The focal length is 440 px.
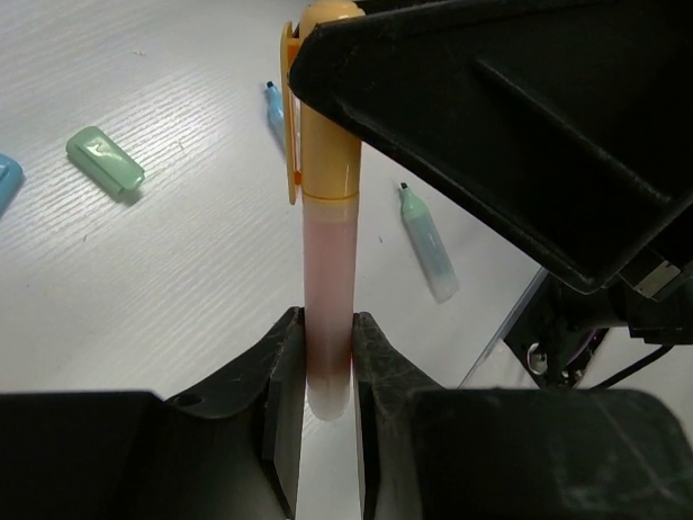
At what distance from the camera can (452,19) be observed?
81mm

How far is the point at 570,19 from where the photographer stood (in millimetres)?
82

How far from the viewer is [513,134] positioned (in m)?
0.09

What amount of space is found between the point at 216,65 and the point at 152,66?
0.144 ft

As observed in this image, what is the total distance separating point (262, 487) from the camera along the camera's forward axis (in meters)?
0.06

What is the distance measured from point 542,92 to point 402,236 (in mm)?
285

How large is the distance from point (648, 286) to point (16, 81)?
0.32 m

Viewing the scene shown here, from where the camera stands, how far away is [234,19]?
1.081ft

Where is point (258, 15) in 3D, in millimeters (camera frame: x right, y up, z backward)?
(-68, 188, -340)

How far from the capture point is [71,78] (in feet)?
0.89

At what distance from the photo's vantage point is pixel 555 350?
0.43 m

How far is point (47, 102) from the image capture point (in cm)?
26.2

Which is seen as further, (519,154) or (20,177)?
(20,177)

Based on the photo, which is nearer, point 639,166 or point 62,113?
point 639,166

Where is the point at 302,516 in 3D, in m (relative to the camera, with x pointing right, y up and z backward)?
(-0.009, -0.050, -0.084)

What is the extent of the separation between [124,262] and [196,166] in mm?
80

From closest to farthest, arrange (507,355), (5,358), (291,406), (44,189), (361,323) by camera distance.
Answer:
(291,406) < (361,323) < (5,358) < (44,189) < (507,355)

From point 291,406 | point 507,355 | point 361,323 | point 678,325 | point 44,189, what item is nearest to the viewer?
point 291,406

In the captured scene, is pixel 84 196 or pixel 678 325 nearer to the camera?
pixel 84 196

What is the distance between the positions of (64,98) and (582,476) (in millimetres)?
322

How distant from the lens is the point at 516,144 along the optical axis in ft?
0.29

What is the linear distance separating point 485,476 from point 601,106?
8.2 centimetres

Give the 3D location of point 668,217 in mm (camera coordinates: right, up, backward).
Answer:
(65, 9, -88)
